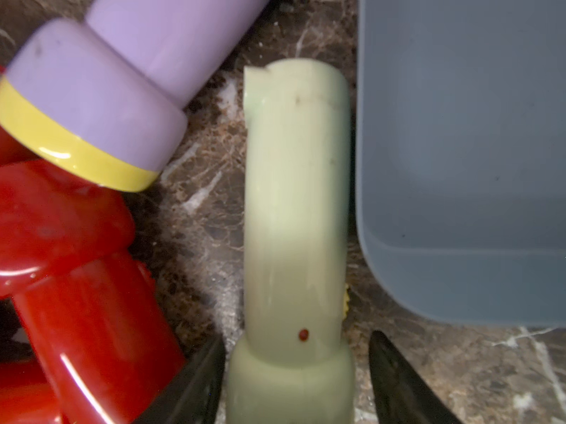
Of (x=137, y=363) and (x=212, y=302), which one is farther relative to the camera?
(x=212, y=302)

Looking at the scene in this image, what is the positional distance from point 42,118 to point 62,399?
0.084 m

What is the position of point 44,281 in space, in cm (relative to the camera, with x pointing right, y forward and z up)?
(-7.5, 7.9, -2.1)

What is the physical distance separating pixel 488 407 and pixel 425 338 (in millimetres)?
42

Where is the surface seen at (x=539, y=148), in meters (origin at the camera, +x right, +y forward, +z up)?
(0.106, 0.092, 0.024)

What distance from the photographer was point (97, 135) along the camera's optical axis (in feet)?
0.232

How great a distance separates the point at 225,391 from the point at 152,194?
82 mm

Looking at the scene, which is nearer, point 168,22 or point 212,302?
point 168,22

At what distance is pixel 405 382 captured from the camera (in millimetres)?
65

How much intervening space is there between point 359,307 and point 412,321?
24 mm

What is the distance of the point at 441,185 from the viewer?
0.318ft

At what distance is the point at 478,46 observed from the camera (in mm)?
91

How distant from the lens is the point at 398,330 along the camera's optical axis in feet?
0.347

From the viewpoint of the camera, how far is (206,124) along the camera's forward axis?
10.8 centimetres

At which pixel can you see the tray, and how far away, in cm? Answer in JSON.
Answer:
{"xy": [489, 146], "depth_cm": 9.4}

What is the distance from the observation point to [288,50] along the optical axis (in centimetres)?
10.1

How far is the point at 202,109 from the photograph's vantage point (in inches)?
4.22

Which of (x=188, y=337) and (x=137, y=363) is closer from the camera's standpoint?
(x=137, y=363)
